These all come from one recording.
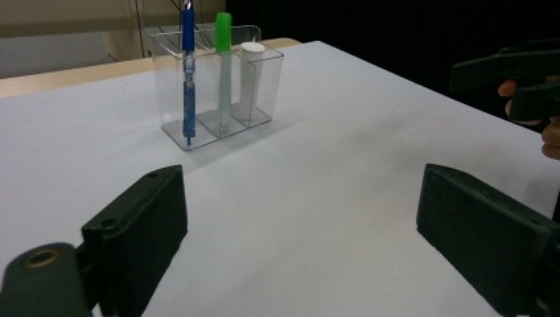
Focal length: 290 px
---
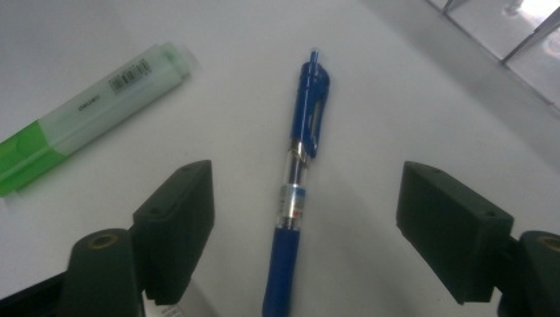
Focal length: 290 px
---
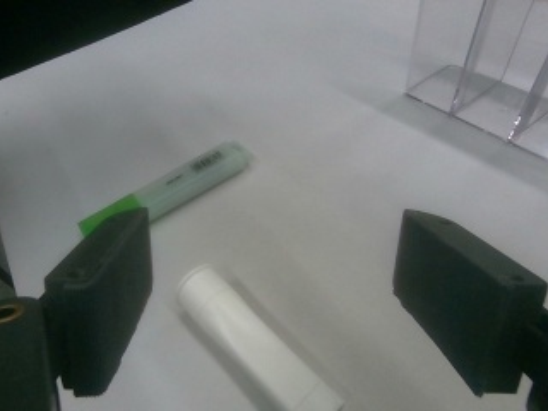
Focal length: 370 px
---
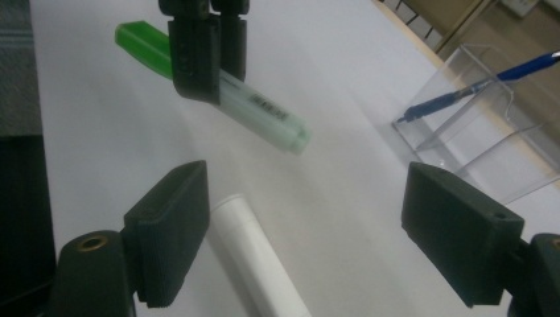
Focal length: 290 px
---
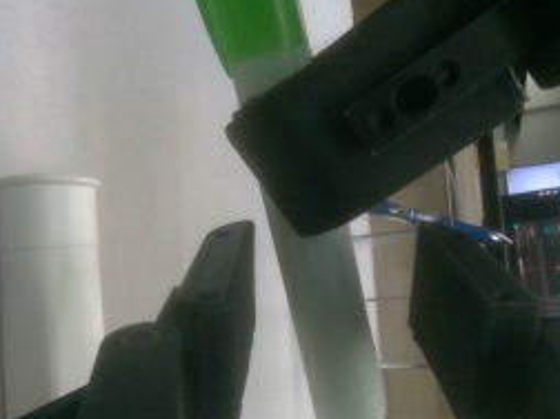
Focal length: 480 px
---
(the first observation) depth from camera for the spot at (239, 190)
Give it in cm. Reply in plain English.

I'd estimate 26.9 centimeters.

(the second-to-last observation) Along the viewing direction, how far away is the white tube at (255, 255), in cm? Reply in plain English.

Looks like 15.9 centimeters.

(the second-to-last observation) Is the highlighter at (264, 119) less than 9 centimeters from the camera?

No

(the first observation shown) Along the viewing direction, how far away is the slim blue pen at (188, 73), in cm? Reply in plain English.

Roughly 24.7 centimeters from the viewpoint.

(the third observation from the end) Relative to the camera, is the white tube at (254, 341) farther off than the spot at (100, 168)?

No

